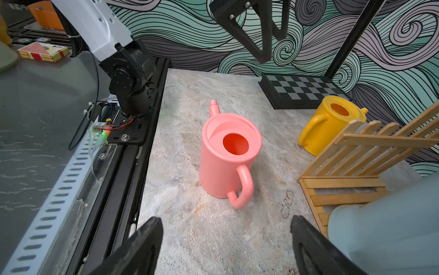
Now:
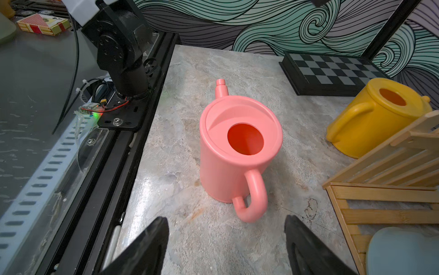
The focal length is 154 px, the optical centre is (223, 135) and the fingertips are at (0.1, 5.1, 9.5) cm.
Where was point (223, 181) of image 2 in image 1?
[221, 177]
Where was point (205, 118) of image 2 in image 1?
[206, 130]
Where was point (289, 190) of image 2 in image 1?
[271, 185]
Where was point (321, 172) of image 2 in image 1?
[295, 170]
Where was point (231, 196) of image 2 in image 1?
[226, 191]
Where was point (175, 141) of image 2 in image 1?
[176, 151]
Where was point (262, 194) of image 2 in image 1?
[250, 183]
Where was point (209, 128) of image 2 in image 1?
[209, 137]
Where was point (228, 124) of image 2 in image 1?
[223, 134]
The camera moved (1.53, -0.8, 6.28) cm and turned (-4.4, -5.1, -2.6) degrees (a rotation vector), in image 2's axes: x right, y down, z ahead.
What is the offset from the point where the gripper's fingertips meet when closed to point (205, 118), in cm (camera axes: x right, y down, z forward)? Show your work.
Same point in image 1: (206, 130)
Lens distortion: small
Corrected for the turn = (206, 130) rotated by (4.4, 5.1, 2.6) degrees = (220, 118)
Shift in x = 220 - 205 = 15 px
Pixels from centre = 220 - 223 = -3 px
Depth = (focal length * move right - pixels from centre * move ahead) / shift = (154 * 1.53 - (-3) * 6.28) / 15 = (235.62 - (-18.84)) / 15 = 254.46 / 15 = 17.0 cm
Right of the camera = (x - centre x) * depth / focal length = (205 - 223) * 17.0 / 154 = -2.0 cm
Down from the camera = (y - centre y) * depth / focal length = (118 - 135) * 17.0 / 154 = -1.9 cm
From the fingertips = (right, down, depth) - fingertips = (-2.0, -1.9, 17.0) - (0.1, 5.1, 9.5) = (-2.1, -7.0, 7.5) cm
Between the fingers? no
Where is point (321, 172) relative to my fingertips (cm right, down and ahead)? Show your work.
Same point in image 1: (295, 170)
Lens distortion: small
Corrected for the turn = (295, 170) rotated by (4.4, 5.1, 2.6) degrees = (310, 163)
Shift in x = 310 - 321 = -11 px
Pixels from centre = 310 - 223 = 87 px
Depth = (focal length * move right - pixels from centre * move ahead) / shift = (154 * 1.53 - 87 * 6.28) / (-11) = (235.62 - 546.36) / (-11) = -310.74 / (-11) = 28.2 cm
Right of the camera ≈ 17.9 cm
Down from the camera ≈ 6.2 cm
From the fingertips = (right, down, depth) - fingertips = (17.9, 6.2, 28.2) - (0.1, 5.1, 9.5) = (17.8, 1.1, 18.7) cm
Between the fingers? no
